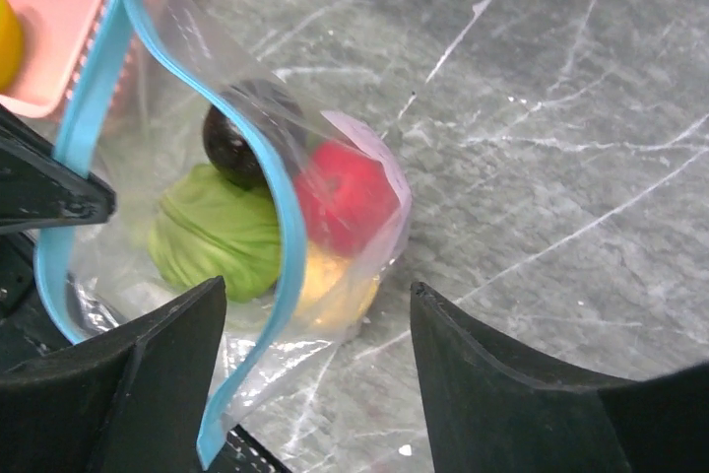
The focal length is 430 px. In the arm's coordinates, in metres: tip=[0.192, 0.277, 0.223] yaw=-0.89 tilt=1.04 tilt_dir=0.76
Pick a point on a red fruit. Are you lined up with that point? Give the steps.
Red fruit: pixel (349, 201)
Spot straight below the gripper: (361, 299)
Gap right in the image ≈ 0.002 m
Gap up in the image ≈ 0.055 m
Image right, in the arm's axes = (cos(yaw), sin(yaw)) = (cos(-0.89), sin(-0.89)) = (0.629, -0.777)
Image up, in the arm's axes = (-sin(yaw), cos(yaw)) = (0.777, 0.629)
Move = gap right × image right + gap up × image up = 0.002 × (0.629, -0.777) + 0.055 × (0.777, 0.629) = (0.044, 0.033) m
Target = tip + move = (0.192, 0.277) + (0.044, 0.033) = (0.236, 0.310) m
Length of the move = √(0.044² + 0.033²) = 0.055 m
Lined up (within 0.02 m)? 0.055 ≥ 0.02, so no
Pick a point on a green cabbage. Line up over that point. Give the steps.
Green cabbage: pixel (215, 236)
Spot straight below the gripper: (361, 299)
Gap right in the image ≈ -0.083 m
Gap up in the image ≈ 0.038 m
Image right, in the arm's axes = (cos(yaw), sin(yaw)) = (cos(-0.89), sin(-0.89)) = (0.629, -0.777)
Image up, in the arm's axes = (-sin(yaw), cos(yaw)) = (0.777, 0.629)
Move = gap right × image right + gap up × image up = -0.083 × (0.629, -0.777) + 0.038 × (0.777, 0.629) = (-0.023, 0.088) m
Target = tip + move = (0.192, 0.277) + (-0.023, 0.088) = (0.169, 0.365) m
Length of the move = √((-0.023)² + 0.088²) = 0.091 m
Already lined up (within 0.02 m)? 0.091 ≥ 0.02, so no
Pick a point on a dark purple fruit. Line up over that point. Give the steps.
Dark purple fruit: pixel (232, 158)
Spot straight below the gripper: (361, 299)
Gap right in the image ≈ -0.069 m
Gap up in the image ≈ 0.084 m
Image right, in the arm's axes = (cos(yaw), sin(yaw)) = (cos(-0.89), sin(-0.89)) = (0.629, -0.777)
Image up, in the arm's axes = (-sin(yaw), cos(yaw)) = (0.777, 0.629)
Move = gap right × image right + gap up × image up = -0.069 × (0.629, -0.777) + 0.084 × (0.777, 0.629) = (0.022, 0.106) m
Target = tip + move = (0.192, 0.277) + (0.022, 0.106) = (0.214, 0.383) m
Length of the move = √(0.022² + 0.106²) = 0.108 m
Already lined up (within 0.02 m)? 0.108 ≥ 0.02, so no
